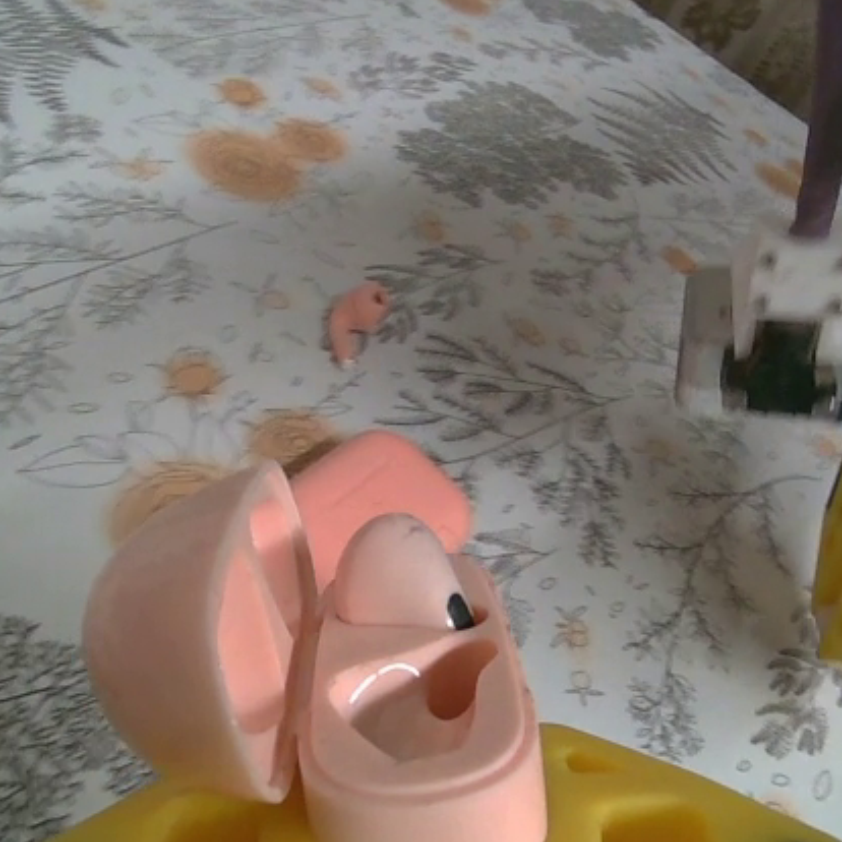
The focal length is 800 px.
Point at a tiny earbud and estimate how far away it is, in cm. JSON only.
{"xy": [397, 578], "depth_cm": 8.2}
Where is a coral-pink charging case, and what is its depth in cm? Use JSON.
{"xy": [224, 666], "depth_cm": 5.6}
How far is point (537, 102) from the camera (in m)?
0.451
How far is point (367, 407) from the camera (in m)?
0.256
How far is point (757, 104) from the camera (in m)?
0.589
